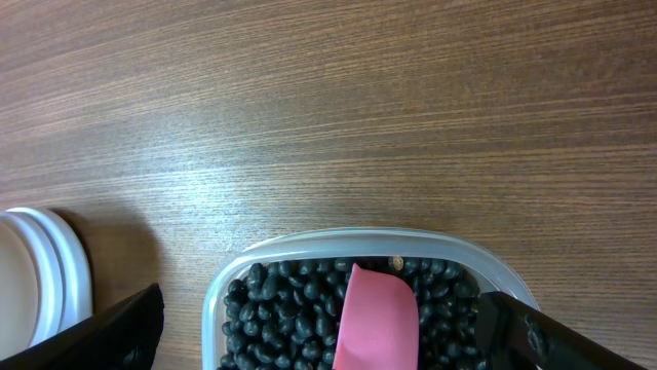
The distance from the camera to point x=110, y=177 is 30.8 centimetres.
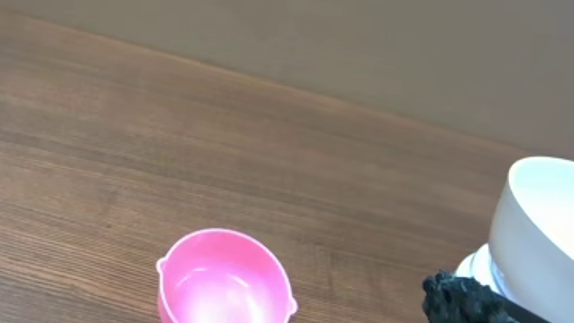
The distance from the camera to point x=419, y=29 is 60.3 centimetres.
